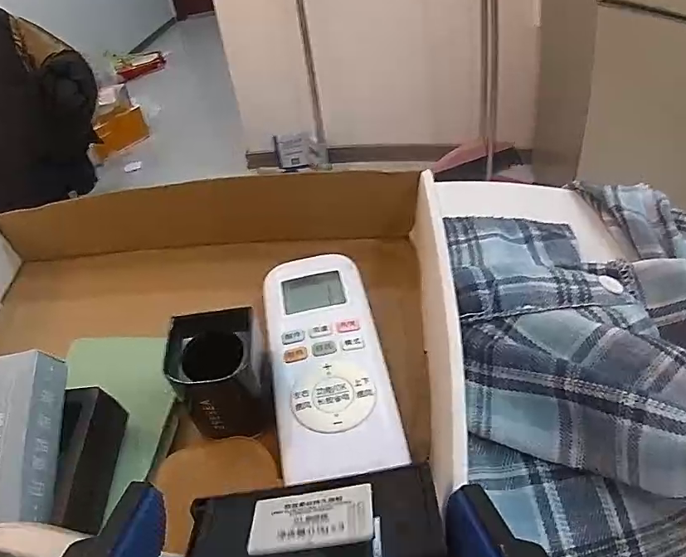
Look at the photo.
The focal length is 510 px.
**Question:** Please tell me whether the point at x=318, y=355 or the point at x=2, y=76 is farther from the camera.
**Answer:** The point at x=2, y=76

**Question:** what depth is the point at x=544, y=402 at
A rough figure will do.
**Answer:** About 0.18 m

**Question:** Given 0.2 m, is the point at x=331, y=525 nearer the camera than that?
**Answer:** Yes

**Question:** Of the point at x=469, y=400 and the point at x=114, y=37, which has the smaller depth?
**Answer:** The point at x=469, y=400

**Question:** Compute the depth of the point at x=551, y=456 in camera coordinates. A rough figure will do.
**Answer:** About 0.17 m

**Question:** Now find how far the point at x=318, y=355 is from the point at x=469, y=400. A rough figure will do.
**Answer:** About 0.06 m

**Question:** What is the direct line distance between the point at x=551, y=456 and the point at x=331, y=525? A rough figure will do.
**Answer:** About 0.10 m

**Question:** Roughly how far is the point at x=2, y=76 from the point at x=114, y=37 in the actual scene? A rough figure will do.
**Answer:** About 2.26 m

